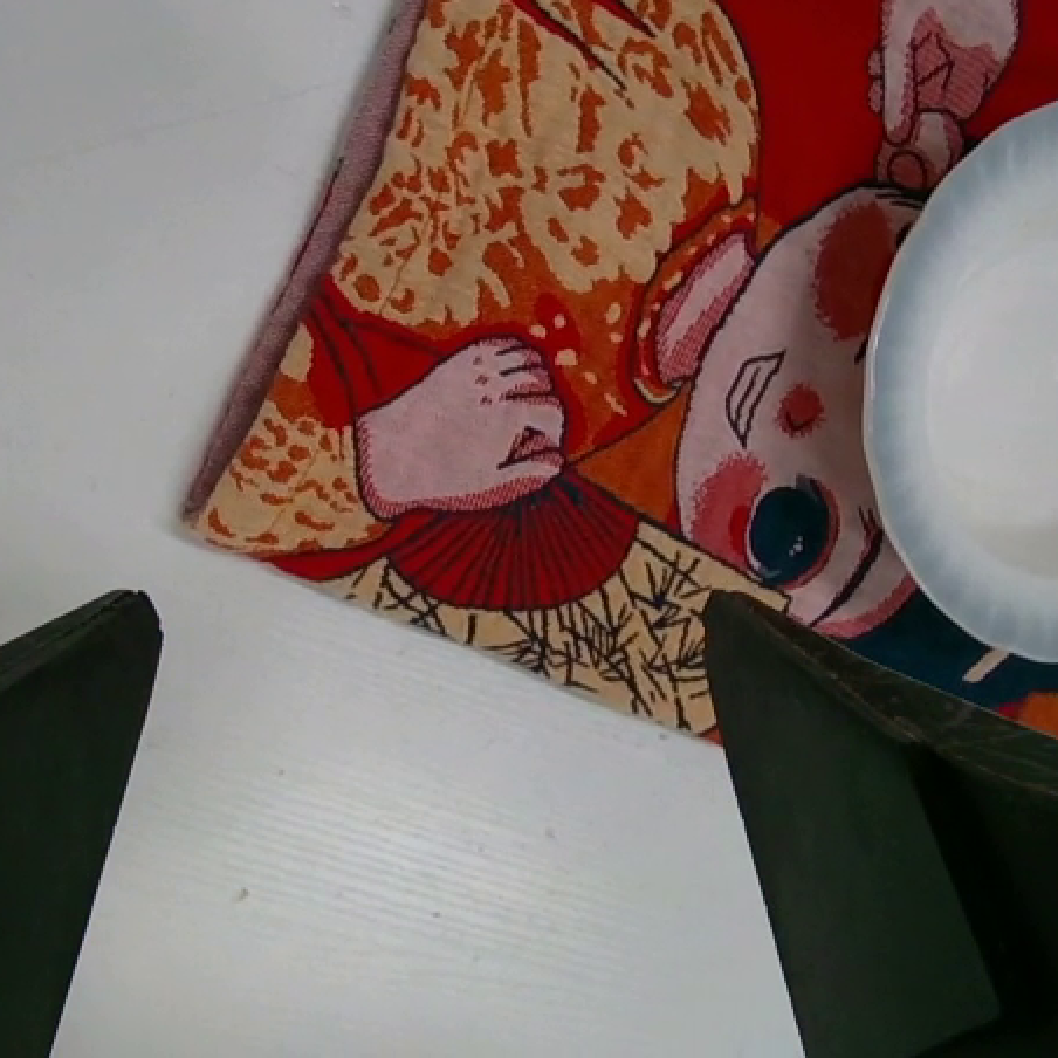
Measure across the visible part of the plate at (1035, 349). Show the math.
Physical span ≈ 19.5 cm
Edge pixels: (1034, 113), (1034, 658)
Apparent span = 658 - 113 = 545 px
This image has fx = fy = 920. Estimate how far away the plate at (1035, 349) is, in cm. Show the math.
Depth = focal length * physical span / apparent span = 920 * 19.5 / 545 = 32.9 cm
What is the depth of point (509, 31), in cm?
29.0
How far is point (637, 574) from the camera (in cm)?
32.9
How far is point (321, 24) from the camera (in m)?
0.282
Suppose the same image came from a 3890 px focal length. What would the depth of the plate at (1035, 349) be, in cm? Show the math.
Depth = focal length * physical span / apparent span = 3890 * 19.5 / 545 = 139.2 cm
